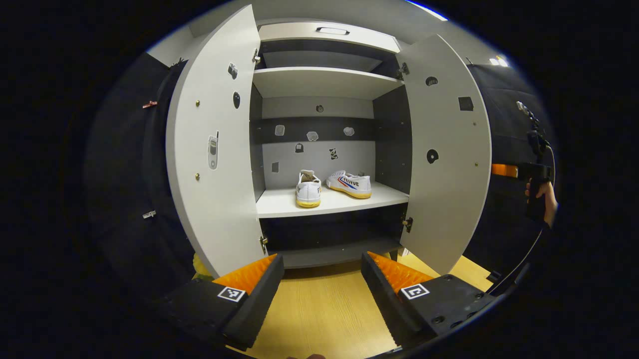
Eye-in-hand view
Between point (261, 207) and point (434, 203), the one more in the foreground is point (434, 203).
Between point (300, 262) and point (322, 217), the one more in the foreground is point (300, 262).
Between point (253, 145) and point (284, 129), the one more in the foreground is point (253, 145).
